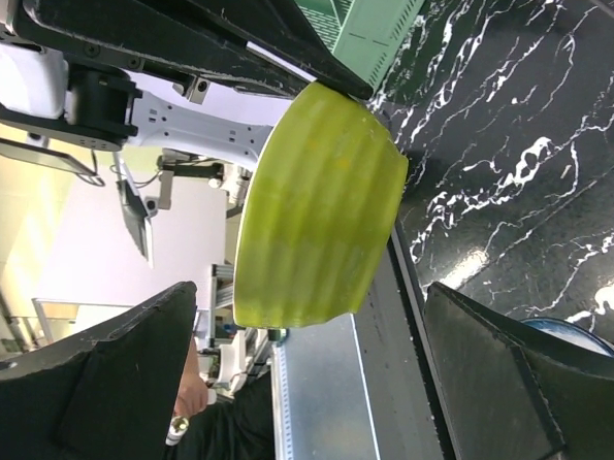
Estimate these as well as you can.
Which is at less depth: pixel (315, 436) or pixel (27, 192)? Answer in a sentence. Of the two, pixel (315, 436) and pixel (27, 192), the one nearest the camera is pixel (315, 436).
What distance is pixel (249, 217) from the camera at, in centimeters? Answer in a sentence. From the lens, pixel (249, 217) is about 13.1 centimetres away.
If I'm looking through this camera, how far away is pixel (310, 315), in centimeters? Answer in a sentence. The camera is separated from pixel (310, 315) by 15.8 centimetres.
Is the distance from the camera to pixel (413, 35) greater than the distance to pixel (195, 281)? no
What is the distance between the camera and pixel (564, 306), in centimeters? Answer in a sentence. Pixel (564, 306) lies at roughly 28.8 centimetres from the camera.
